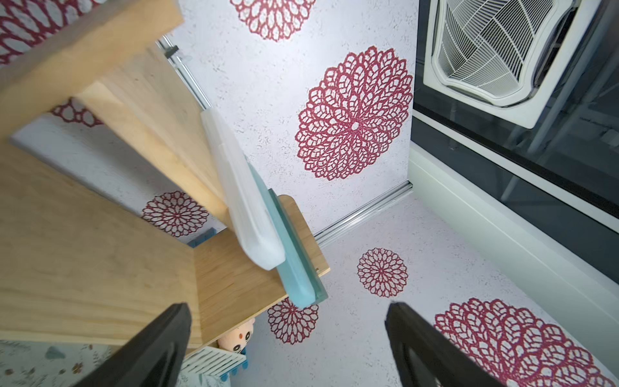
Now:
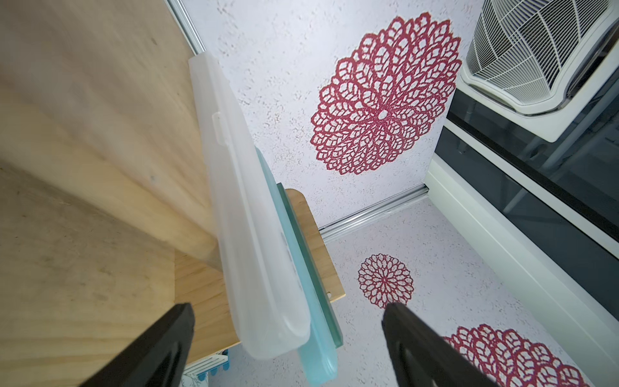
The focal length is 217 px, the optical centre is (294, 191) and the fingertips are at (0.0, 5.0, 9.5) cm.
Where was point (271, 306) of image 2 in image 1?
[257, 234]
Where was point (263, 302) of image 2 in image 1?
[255, 232]
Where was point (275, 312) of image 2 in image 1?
[259, 237]
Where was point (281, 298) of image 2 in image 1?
[262, 231]
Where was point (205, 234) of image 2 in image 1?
[222, 204]
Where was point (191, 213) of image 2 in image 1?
[215, 192]
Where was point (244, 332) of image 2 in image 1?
[245, 247]
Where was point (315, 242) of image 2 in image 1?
[305, 232]
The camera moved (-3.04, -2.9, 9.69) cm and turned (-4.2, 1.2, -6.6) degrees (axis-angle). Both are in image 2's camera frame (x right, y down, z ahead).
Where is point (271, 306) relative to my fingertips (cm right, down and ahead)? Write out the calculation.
Same point in image 1: (257, 234)
Lens distortion: small
With the camera's turn undone = (257, 234) rotated by (4.2, -1.2, 6.6) degrees = (249, 213)
Parallax in y = 213 - 306 = -93 px
Pixels from centre = 213 - 191 = 22 px
Depth = (focal length × move down - pixels from centre × move ahead) / parallax = (217 × (-2.9) - 22 × 9.69) / (-93) = (-629.3 - 213.18) / (-93) = -842.48 / (-93) = 9.1 cm
Right of the camera ≈ -1.0 cm
Down from the camera ≈ 4.5 cm
From the fingertips = (right, down, depth) - fingertips = (-1.0, 4.5, 9.1) - (0.0, 5.0, 9.5) = (-1.0, -0.5, -0.4) cm
Between the fingers? yes
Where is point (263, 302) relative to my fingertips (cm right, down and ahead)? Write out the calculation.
Same point in image 1: (255, 232)
Lens distortion: small
With the camera's turn undone = (255, 232) rotated by (4.2, -1.2, 6.6) degrees = (247, 211)
Parallax in y = 211 - 302 = -91 px
Pixels from centre = 211 - 191 = 20 px
Depth = (focal length × move down - pixels from centre × move ahead) / parallax = (217 × (-2.9) - 20 × 9.69) / (-91) = (-629.3 - 193.8) / (-91) = -823.1 / (-91) = 9.0 cm
Right of the camera ≈ -1.3 cm
Down from the camera ≈ 4.3 cm
From the fingertips = (right, down, depth) - fingertips = (-1.3, 4.3, 9.0) - (0.0, 5.0, 9.5) = (-1.3, -0.7, -0.5) cm
Between the fingers? yes
